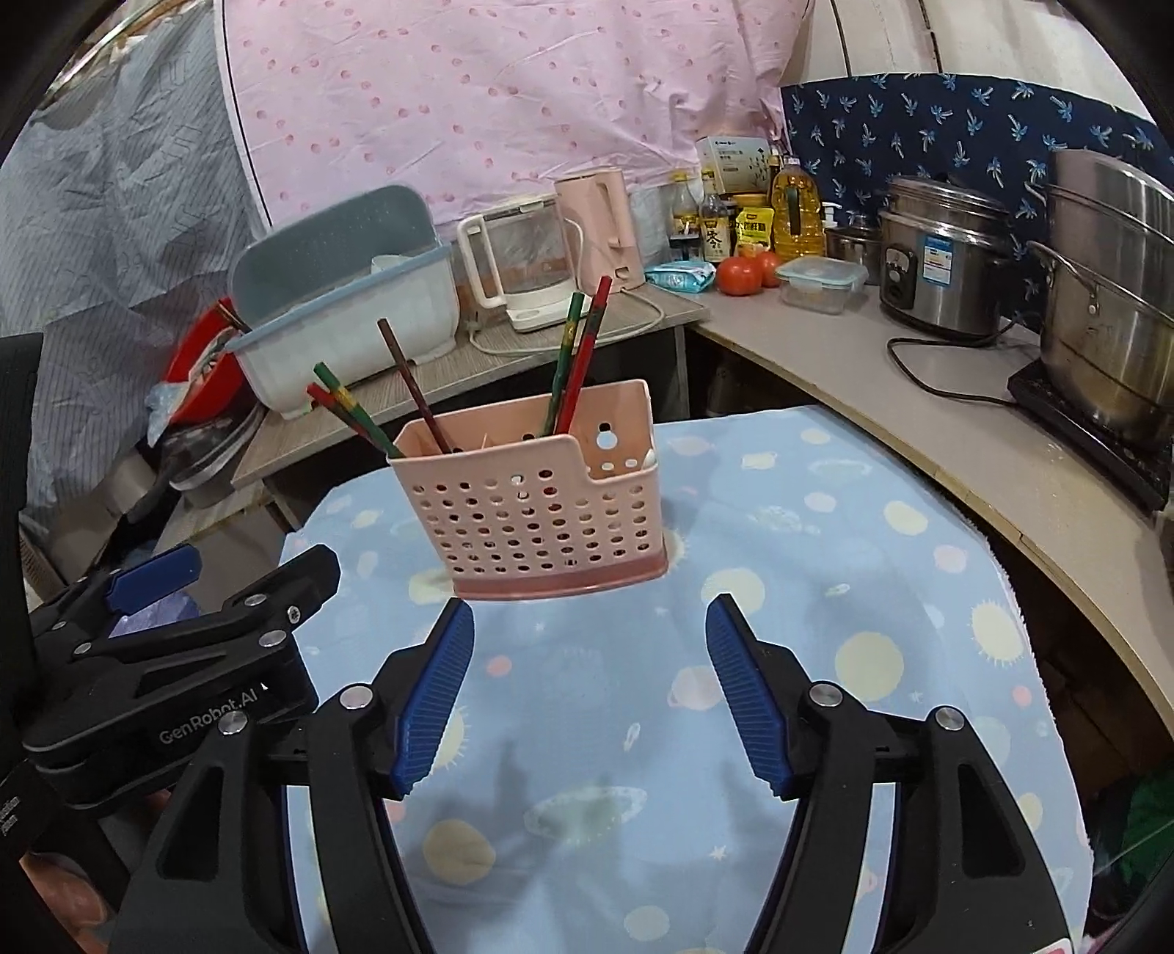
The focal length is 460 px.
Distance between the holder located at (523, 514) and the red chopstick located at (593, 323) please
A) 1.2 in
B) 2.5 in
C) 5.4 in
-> C
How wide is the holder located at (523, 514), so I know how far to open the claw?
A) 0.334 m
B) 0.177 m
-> B
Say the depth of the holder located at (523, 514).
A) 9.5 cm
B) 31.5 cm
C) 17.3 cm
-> B
